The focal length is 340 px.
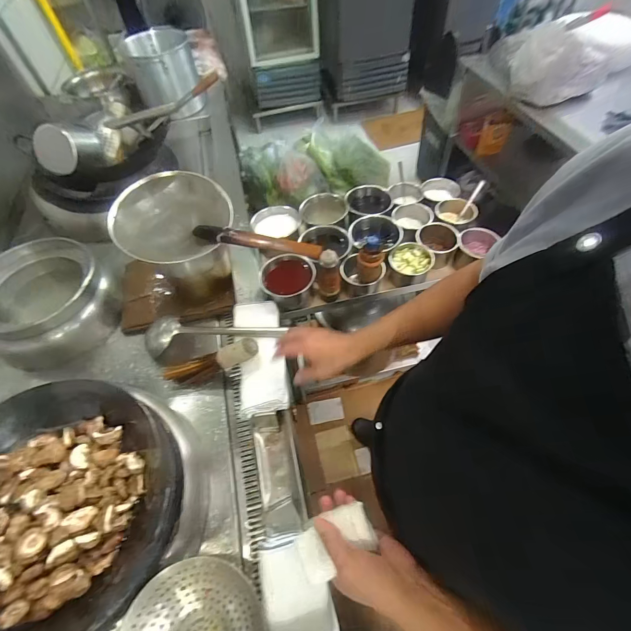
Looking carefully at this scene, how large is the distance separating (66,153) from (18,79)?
0.907 metres

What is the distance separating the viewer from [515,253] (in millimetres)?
311

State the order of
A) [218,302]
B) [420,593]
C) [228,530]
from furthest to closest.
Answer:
[218,302], [228,530], [420,593]

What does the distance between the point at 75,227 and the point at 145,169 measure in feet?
1.066

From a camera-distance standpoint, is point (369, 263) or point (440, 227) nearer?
point (369, 263)

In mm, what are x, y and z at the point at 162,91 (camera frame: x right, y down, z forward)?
(-736, -1077, 1627)

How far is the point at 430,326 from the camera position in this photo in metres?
0.573

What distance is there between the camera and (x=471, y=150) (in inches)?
79.78

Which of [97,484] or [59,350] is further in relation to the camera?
[59,350]

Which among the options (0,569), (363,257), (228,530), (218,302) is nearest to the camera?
(0,569)

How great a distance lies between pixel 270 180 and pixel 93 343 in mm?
1609

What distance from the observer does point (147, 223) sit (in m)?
0.912

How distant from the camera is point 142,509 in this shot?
62.5 centimetres

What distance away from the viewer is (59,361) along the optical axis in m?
1.003

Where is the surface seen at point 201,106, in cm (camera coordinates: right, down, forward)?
(-57.2, -105.4, 170.9)

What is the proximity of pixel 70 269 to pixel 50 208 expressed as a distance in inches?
12.81

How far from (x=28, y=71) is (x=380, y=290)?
202.0 cm

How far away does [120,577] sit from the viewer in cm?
56.7

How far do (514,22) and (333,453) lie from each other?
2.690m

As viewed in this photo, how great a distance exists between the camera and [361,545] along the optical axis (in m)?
0.443

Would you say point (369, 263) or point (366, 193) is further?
point (366, 193)

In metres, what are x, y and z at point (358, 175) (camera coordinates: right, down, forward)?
(0.317, -1.021, 2.474)

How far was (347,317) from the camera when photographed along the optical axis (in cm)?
130.2
